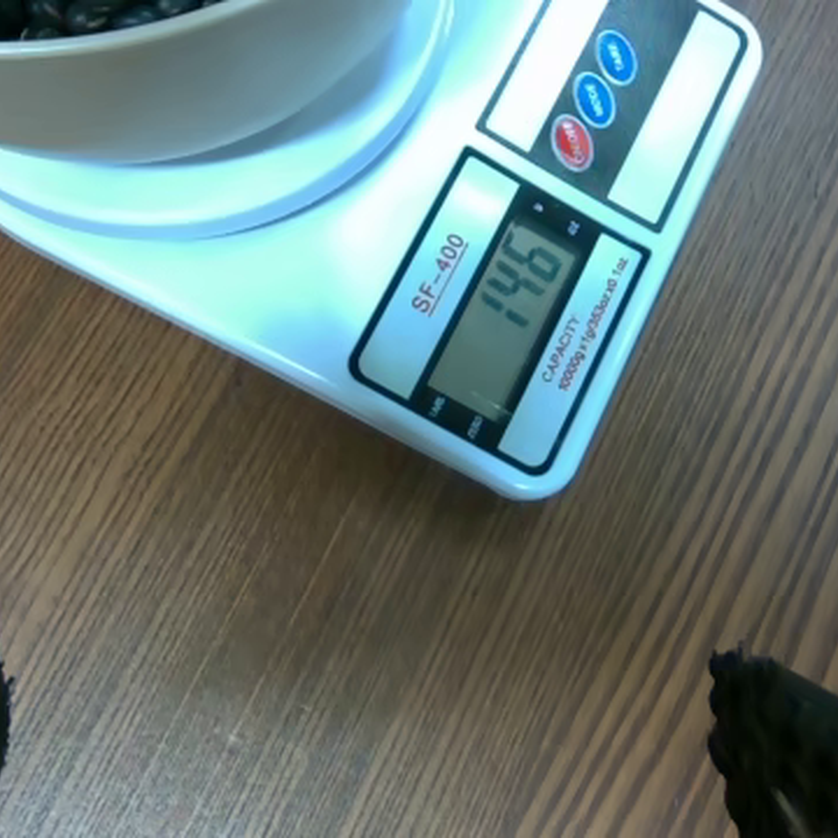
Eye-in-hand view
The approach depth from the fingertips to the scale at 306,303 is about 106 mm.
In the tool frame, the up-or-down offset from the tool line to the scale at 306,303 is 17 mm up.
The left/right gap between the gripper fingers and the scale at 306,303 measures 16 mm to the left.
